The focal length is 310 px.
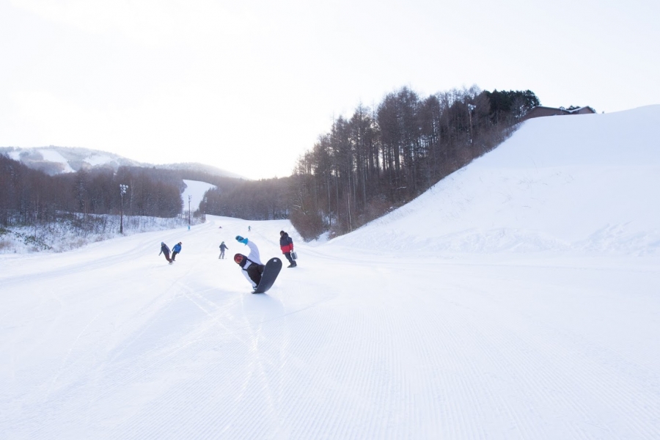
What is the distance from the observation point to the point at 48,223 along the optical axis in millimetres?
49344

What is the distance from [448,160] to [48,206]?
67.5 meters

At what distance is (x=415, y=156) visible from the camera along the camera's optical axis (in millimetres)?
32906

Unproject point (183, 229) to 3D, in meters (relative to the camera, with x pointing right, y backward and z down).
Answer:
(-26.56, -56.31, 1.80)

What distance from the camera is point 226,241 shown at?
3559cm

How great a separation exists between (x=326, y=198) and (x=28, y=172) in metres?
68.7

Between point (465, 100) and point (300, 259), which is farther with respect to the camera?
point (465, 100)

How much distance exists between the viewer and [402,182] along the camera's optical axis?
3219cm

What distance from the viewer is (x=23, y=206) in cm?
5284

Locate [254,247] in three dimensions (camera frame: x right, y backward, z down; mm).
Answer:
(-1824, -7527, 667)

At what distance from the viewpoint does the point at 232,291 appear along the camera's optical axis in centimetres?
730

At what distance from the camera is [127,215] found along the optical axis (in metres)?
67.4

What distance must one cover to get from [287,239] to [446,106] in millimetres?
34850

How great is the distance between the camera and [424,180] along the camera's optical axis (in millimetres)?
29250

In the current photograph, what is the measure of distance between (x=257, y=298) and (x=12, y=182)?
2755 inches

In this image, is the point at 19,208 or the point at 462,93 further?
the point at 19,208

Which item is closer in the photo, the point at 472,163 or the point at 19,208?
the point at 472,163

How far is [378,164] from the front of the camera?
37406 mm

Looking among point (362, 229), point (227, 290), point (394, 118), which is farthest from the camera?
point (394, 118)

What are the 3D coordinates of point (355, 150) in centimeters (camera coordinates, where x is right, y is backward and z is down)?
(275, -3372, -753)

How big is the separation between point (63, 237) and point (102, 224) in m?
19.3

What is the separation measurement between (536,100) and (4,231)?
2865 inches

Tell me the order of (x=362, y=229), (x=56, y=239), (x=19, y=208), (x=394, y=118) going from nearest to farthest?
(x=362, y=229) → (x=394, y=118) → (x=56, y=239) → (x=19, y=208)
